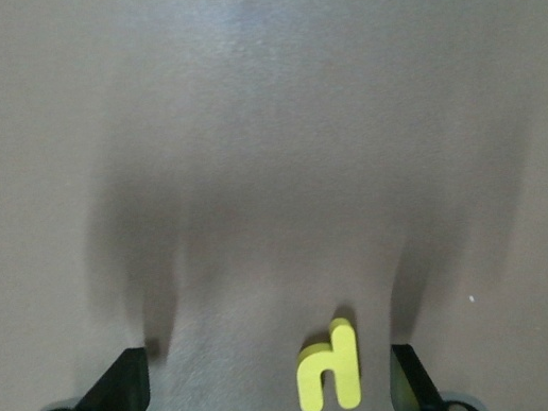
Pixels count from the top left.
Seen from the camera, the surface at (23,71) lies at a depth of 14.3 cm.
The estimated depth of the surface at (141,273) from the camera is 15.3 cm.
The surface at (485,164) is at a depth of 14.8 cm.
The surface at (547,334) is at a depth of 15.7 cm.
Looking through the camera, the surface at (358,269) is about 15.3 cm away.
